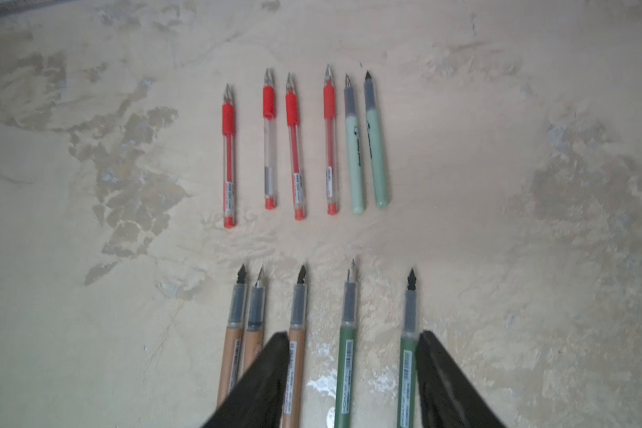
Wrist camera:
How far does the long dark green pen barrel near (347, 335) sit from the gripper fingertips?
Roughly 106 mm.

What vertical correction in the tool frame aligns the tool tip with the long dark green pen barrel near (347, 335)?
81 mm down.

